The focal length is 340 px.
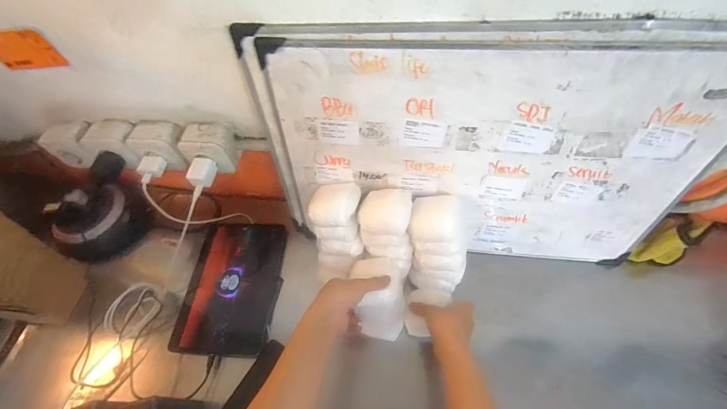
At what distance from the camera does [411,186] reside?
54.9cm

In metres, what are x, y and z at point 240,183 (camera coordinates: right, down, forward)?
(-0.282, -0.048, 0.781)

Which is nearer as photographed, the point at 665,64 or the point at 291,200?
the point at 665,64

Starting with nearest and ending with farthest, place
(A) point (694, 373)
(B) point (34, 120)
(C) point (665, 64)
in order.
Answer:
(C) point (665, 64) < (A) point (694, 373) < (B) point (34, 120)

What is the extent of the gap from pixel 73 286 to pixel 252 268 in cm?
32.6

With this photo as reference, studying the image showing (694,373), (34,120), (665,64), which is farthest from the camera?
(34,120)

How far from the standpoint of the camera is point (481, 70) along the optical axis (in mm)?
392

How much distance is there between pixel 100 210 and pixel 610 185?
91.7 cm

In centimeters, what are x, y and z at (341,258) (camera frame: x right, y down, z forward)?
(-3.9, 9.5, 59.6)

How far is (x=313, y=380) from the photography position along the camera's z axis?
1.205 ft

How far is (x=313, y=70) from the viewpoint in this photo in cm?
43.2

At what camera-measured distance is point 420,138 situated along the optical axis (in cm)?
47.8

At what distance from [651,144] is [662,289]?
1.125 feet

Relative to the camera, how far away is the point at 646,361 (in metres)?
0.57

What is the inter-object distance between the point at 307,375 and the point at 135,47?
529 mm

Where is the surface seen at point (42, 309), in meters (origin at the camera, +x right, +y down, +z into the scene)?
(-0.566, 0.185, 0.601)

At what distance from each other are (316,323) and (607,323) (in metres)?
0.54

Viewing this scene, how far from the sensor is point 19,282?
56.6cm

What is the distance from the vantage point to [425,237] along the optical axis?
0.52 metres

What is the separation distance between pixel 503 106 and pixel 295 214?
41.8cm

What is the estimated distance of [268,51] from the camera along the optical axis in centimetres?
42.1

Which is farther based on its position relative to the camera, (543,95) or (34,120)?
(34,120)
